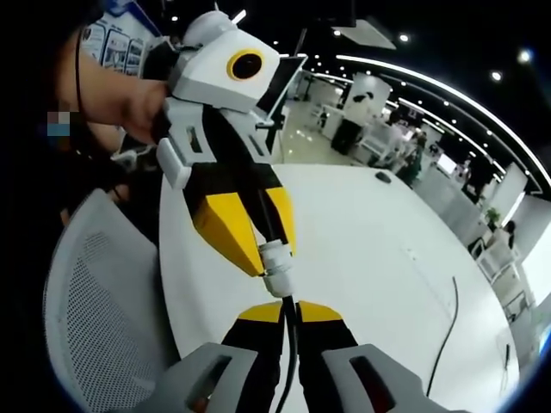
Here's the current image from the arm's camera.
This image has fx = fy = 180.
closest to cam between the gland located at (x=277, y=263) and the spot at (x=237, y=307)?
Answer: The gland located at (x=277, y=263).
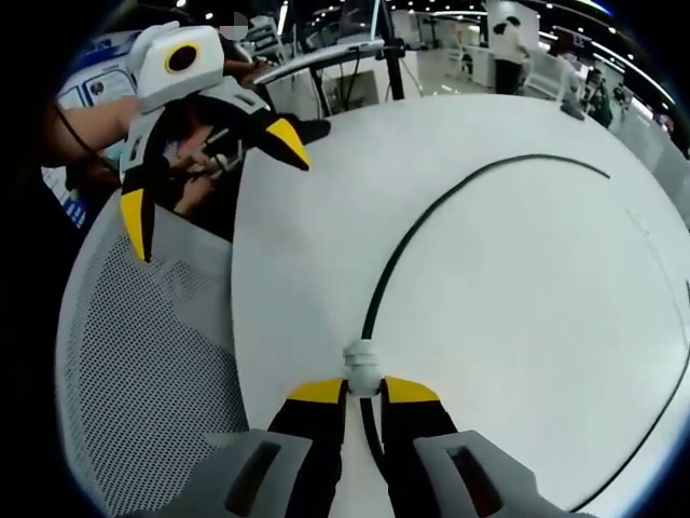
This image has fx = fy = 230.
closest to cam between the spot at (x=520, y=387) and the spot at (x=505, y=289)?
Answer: The spot at (x=520, y=387).
